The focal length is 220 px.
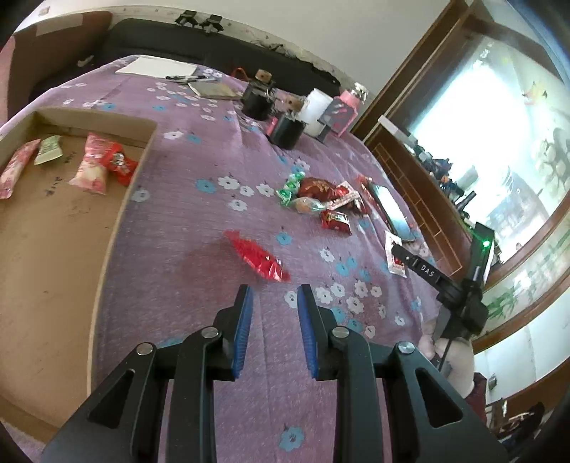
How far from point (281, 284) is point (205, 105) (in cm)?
36.1

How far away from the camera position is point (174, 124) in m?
0.273

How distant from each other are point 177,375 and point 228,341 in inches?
0.96

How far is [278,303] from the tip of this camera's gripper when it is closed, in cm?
6.5

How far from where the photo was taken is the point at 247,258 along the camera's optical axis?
0.191 m

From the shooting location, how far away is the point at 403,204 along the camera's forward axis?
493 millimetres

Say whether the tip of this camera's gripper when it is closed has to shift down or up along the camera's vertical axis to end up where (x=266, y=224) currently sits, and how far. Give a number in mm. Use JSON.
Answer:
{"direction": "up", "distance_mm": 44}

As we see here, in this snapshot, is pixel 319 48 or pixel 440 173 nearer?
pixel 440 173

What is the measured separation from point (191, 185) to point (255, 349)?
0.176 meters

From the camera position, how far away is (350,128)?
5.364ft

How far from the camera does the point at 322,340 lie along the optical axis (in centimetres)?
7.5

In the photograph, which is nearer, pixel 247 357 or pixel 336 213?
pixel 247 357

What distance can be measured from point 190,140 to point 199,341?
0.272 m

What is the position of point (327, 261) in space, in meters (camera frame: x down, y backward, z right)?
(0.033, -0.255, 0.063)

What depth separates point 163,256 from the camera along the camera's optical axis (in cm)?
16.2

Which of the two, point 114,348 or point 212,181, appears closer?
point 114,348

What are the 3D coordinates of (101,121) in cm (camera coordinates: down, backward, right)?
(-13.1, -17.2, -20.2)

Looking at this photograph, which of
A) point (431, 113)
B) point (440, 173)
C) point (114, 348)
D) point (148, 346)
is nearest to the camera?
point (148, 346)

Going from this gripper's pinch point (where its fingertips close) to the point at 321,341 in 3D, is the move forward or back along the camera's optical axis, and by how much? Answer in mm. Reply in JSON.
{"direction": "back", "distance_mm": 56}

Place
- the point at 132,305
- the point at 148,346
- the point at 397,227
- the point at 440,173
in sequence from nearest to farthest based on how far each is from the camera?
the point at 148,346
the point at 132,305
the point at 397,227
the point at 440,173

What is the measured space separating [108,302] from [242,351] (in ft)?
0.372

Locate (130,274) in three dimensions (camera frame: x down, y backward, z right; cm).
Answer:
(3.1, -13.9, -10.9)

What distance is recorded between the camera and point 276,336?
0.168 meters

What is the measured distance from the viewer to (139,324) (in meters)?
0.121

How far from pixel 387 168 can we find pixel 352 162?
0.847 m

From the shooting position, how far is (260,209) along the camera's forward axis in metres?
0.253

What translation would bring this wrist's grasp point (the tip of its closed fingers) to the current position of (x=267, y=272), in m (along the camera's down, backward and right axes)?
(0.000, -0.060, -0.006)
